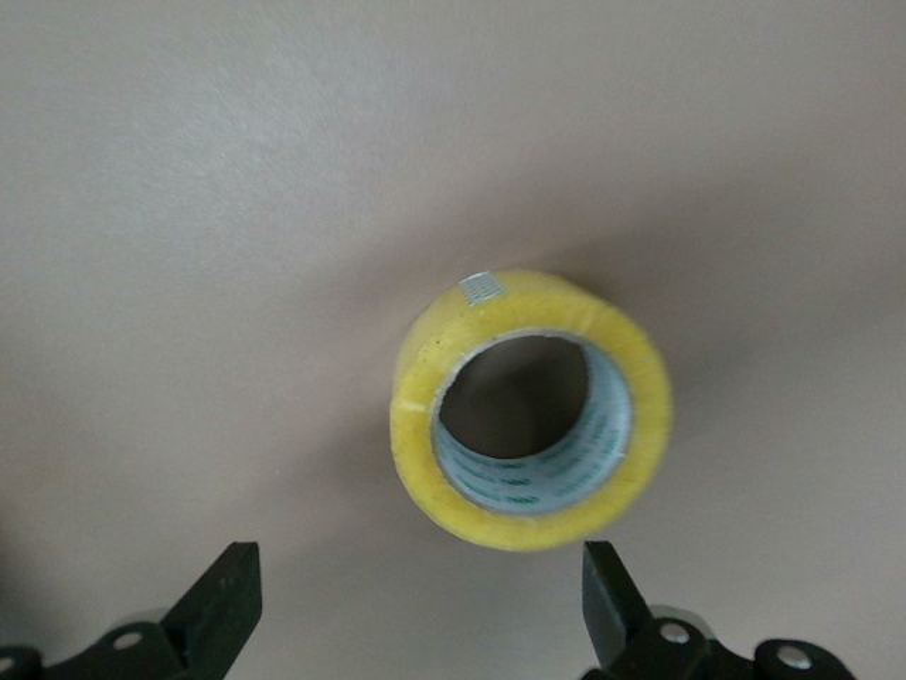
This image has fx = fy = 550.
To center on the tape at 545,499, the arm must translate right.
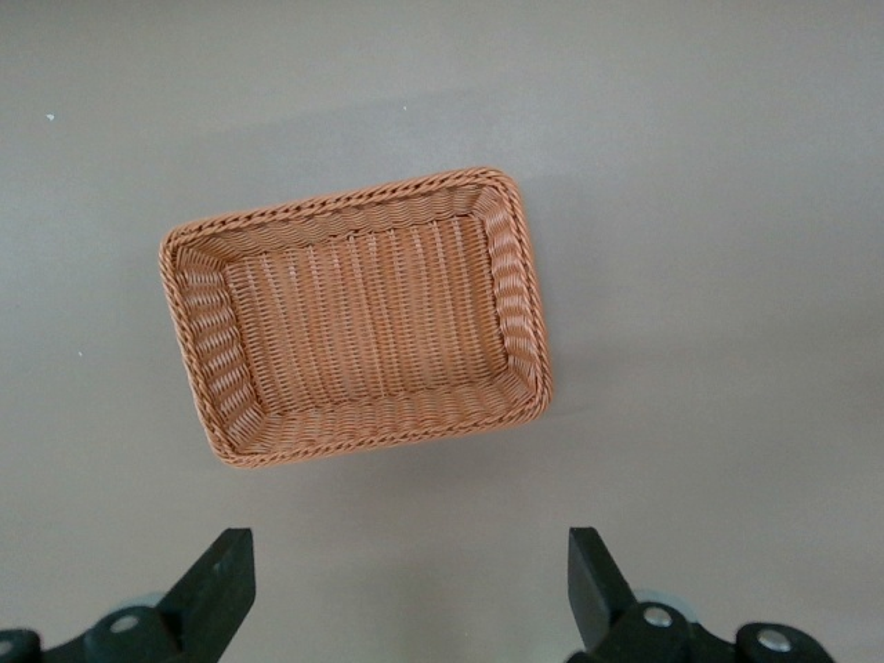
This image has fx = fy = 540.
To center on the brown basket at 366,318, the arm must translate left.
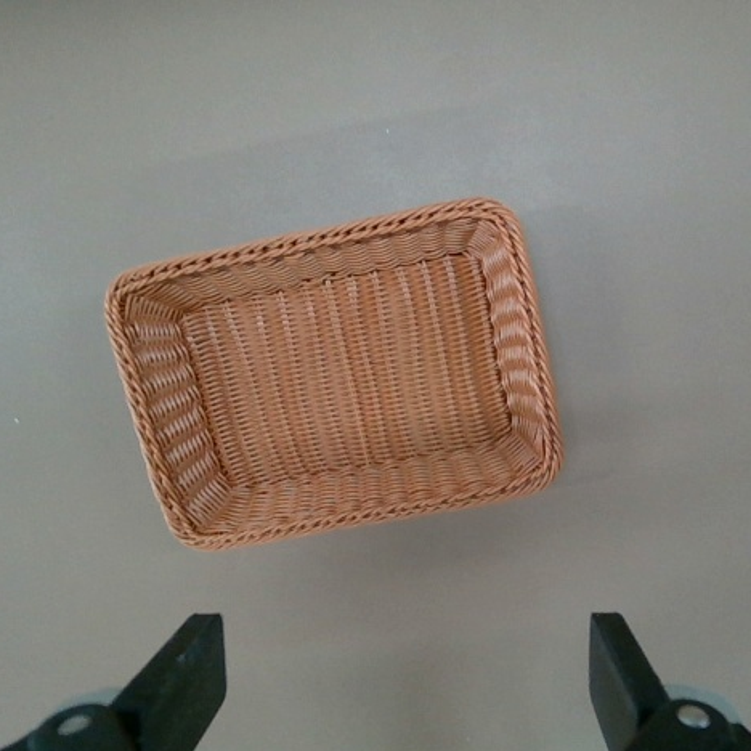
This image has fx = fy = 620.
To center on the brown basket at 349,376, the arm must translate left.
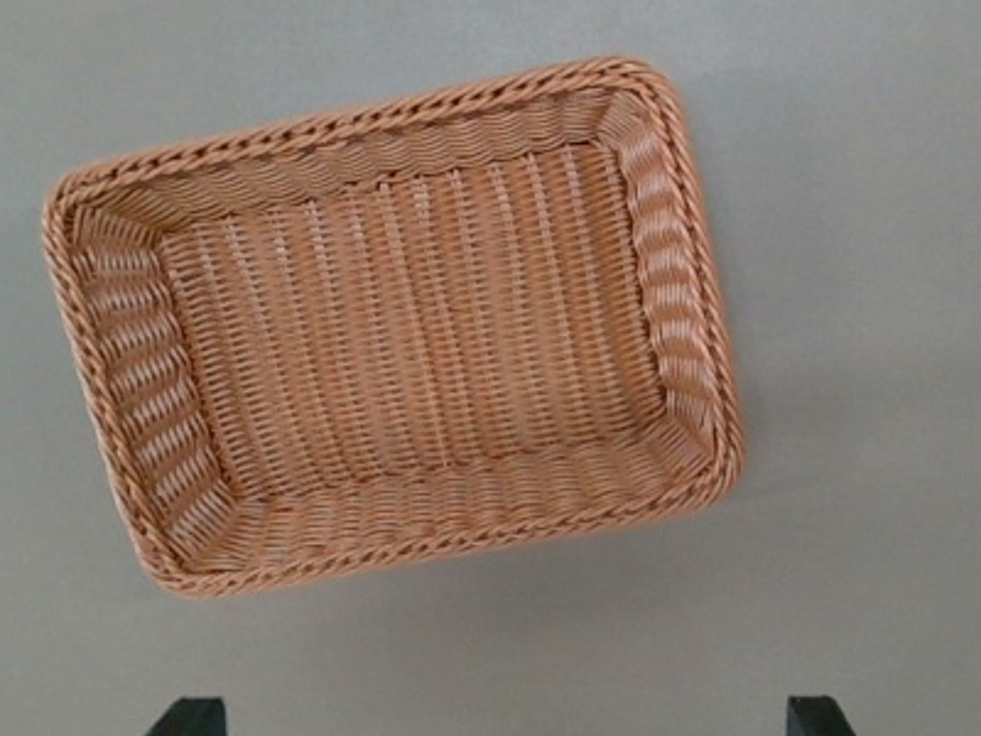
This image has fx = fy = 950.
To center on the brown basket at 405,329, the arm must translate left.
